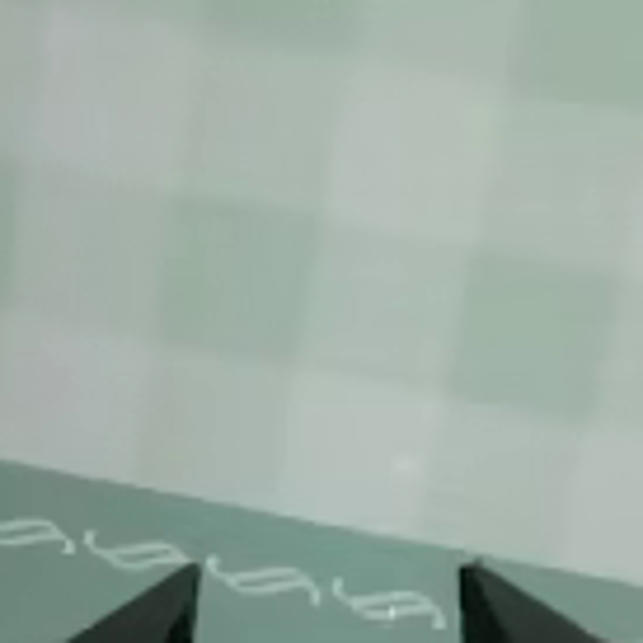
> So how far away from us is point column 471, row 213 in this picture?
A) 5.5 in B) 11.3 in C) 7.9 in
B
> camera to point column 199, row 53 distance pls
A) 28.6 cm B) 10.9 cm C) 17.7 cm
A
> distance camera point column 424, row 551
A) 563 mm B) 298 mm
B
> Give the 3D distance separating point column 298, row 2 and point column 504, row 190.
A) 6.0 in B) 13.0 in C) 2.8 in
C
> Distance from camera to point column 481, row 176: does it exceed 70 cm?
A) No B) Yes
A
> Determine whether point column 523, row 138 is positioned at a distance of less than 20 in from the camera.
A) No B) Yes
B
